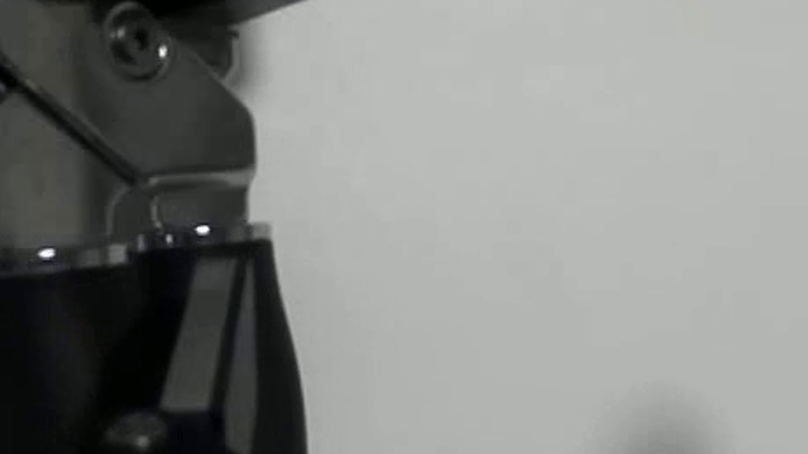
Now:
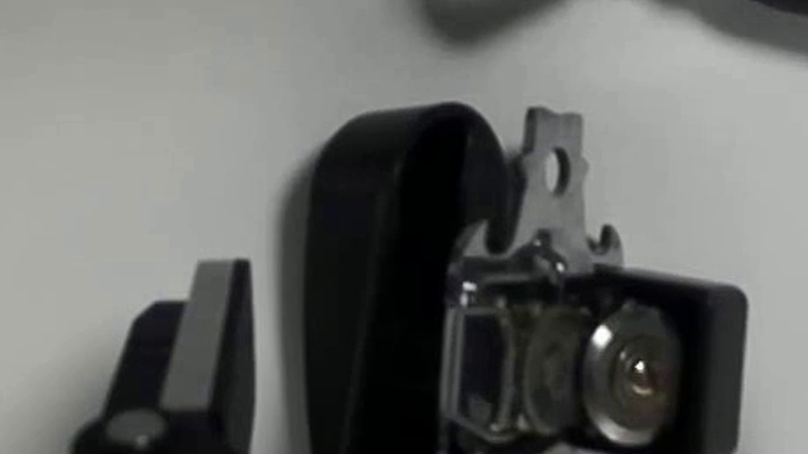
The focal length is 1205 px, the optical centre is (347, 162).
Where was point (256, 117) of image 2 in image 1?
out of view
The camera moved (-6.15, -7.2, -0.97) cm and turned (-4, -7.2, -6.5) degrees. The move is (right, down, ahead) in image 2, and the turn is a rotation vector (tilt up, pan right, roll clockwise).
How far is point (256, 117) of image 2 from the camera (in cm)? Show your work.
In image 1: out of view, so can't triangulate
Estimated depth ≈ 19.3 cm
